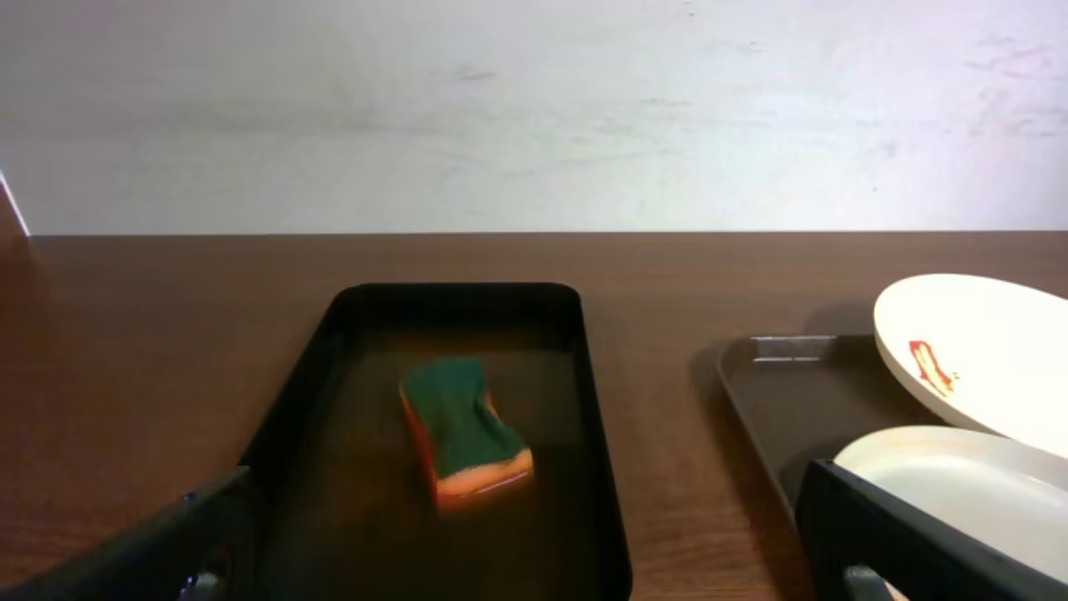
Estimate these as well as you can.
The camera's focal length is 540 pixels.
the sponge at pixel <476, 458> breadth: 5 cm
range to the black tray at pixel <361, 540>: 27 cm
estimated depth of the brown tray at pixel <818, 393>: 38 cm
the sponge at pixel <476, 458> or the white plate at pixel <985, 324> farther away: the white plate
